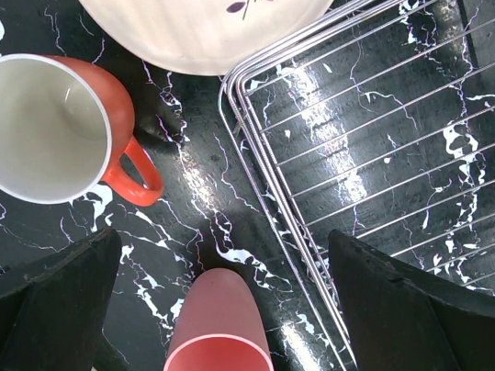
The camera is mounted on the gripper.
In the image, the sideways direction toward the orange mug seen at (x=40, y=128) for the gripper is left.
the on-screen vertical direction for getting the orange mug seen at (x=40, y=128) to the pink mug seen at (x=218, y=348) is down
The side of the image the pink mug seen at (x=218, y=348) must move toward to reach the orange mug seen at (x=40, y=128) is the left.
